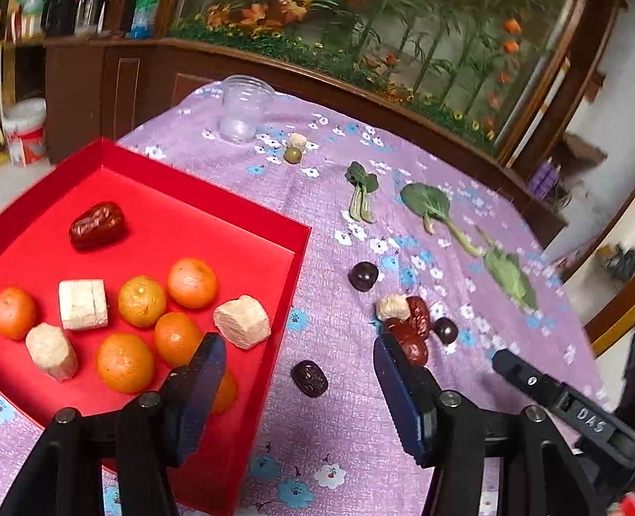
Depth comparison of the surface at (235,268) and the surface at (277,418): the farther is the surface at (235,268).
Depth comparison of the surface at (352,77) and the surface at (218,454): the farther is the surface at (352,77).
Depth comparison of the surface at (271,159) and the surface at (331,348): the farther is the surface at (271,159).
